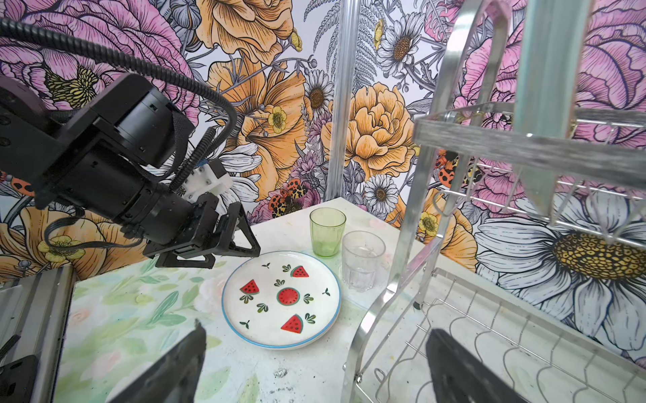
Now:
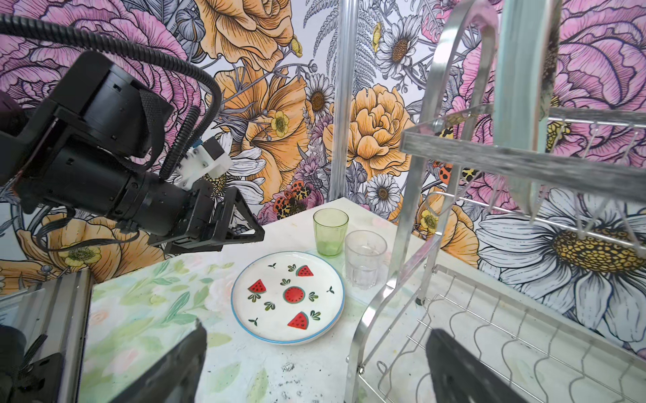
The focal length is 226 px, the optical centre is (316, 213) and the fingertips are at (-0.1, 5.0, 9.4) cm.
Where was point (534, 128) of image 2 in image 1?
[568, 117]
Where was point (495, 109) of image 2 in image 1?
[518, 101]
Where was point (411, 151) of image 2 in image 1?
[426, 142]
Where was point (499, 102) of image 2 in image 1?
[523, 89]
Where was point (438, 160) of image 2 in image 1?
[456, 152]
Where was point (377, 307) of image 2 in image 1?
[377, 312]
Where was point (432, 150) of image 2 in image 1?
[451, 140]
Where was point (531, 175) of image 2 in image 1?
[571, 168]
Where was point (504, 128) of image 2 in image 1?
[529, 120]
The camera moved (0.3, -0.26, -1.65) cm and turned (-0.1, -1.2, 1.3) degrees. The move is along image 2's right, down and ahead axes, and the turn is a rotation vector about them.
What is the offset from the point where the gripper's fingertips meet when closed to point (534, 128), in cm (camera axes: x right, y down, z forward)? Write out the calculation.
In image 1: (568, 117)
Lens distortion: small
Corrected for the turn = (568, 117) rotated by (0.1, 1.2, -1.3) degrees = (577, 108)
Shift in x = 577 − 534 = 43 px
Pixels from centre = 577 − 316 = 261 px
Depth = (focal length × move right − pixels from centre × move ahead) ÷ shift = (226 × 0.3 − 261 × (-1.65)) ÷ 43 = (67.8 − (-430.65)) ÷ 43 = 498.45 ÷ 43 = 11.6 cm
Right of the camera ≈ 11.2 cm
Down from the camera ≈ -4.1 cm
Offset = (right, down, depth) − fingertips = (11.2, -4.1, 11.6) − (-0.1, 5.0, 9.4) = (11.3, -9.1, 2.2) cm
Between the fingers? no
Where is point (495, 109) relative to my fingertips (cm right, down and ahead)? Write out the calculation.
In image 1: (518, 101)
Lens distortion: small
Corrected for the turn = (518, 101) rotated by (0.1, 1.2, -1.3) degrees = (524, 94)
Shift in x = 524 − 495 = 29 px
Pixels from centre = 524 − 316 = 208 px
Depth = (focal length × move right − pixels from centre × move ahead) ÷ shift = (226 × 0.3 − 208 × (-1.65)) ÷ 29 = (67.8 − (-343.2)) ÷ 29 = 411 ÷ 29 = 14.2 cm
Right of the camera ≈ 11.3 cm
Down from the camera ≈ -6.1 cm
Offset = (right, down, depth) − fingertips = (11.3, -6.1, 14.2) − (-0.1, 5.0, 9.4) = (11.4, -11.1, 4.8) cm
Between the fingers? no
